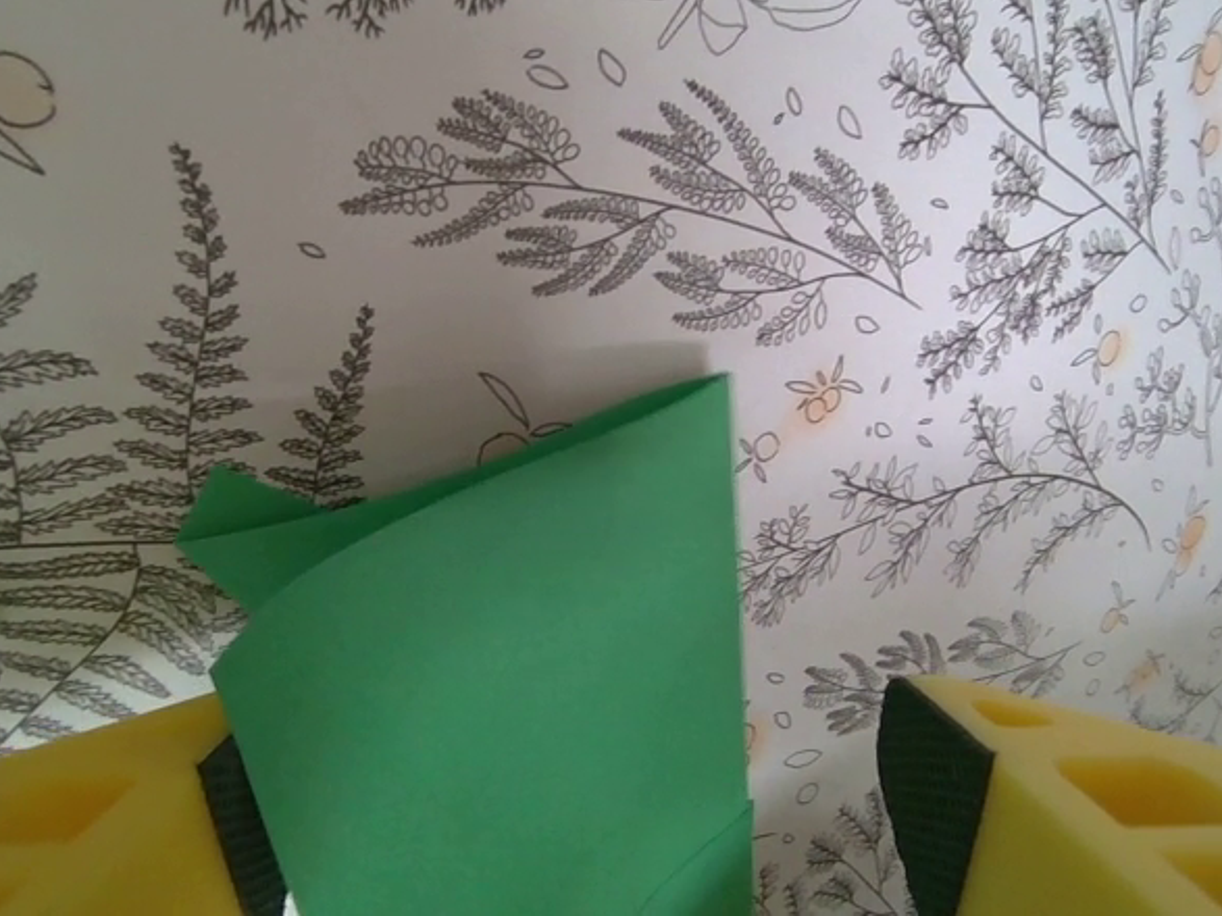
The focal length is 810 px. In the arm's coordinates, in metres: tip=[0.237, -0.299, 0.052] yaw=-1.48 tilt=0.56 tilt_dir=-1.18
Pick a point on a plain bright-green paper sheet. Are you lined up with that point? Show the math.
Plain bright-green paper sheet: at (552, 685)
Where the gripper would land: (539, 656)
Offset right in the image ~ 0.003 m
Offset up in the image ~ -0.005 m
Image right, in the arm's axes = (cos(yaw), sin(yaw)) = (cos(-1.48), sin(-1.48)) = (0.091, -0.996)
Image up, in the arm's axes = (-sin(yaw), cos(yaw)) = (0.996, 0.091)
Move = offset right * image right + offset up * image up = 0.003 * (0.091, -0.996) + (-0.005) * (0.996, 0.091) = (-0.005, -0.003) m
Goal = tip + move = (0.237, -0.299) + (-0.005, -0.003) = (0.232, -0.302) m
Distance to move = sqrt((-0.005)**2 + (-0.003)**2) = 0.006 m
Lined up (within 0.02 m)? 0.006 < 0.02, so yes
